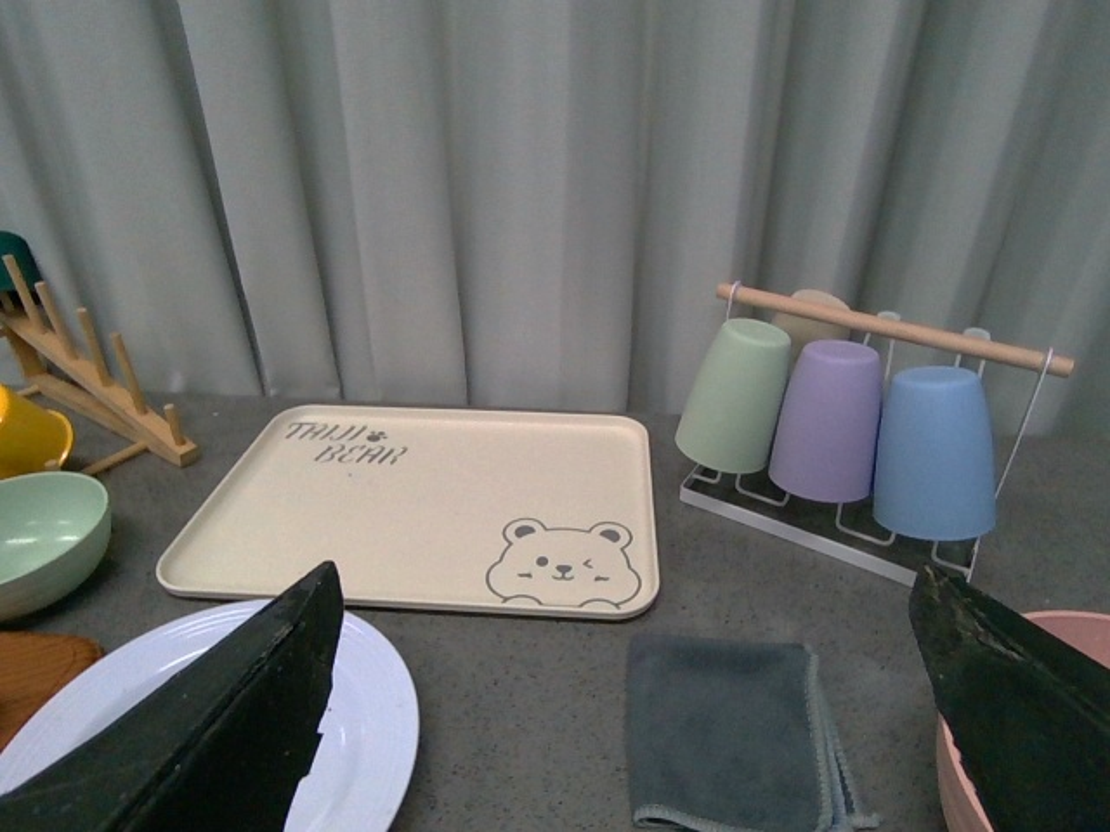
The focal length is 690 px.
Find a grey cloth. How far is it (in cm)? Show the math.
Pixel: (734, 746)
Endpoints: (626, 733), (835, 733)
Size in pixels = 835 - 626 = 209 px
True size ≈ 12.1 cm
Depth = focal length × true size / size in pixels = 690 × 12.1 / 209 = 39.9 cm
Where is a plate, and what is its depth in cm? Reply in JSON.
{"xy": [356, 784], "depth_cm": 35.8}
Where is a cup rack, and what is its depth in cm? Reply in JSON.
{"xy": [842, 533], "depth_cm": 56.0}
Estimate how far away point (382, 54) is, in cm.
56.8
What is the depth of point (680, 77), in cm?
60.5
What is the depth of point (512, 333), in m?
0.718
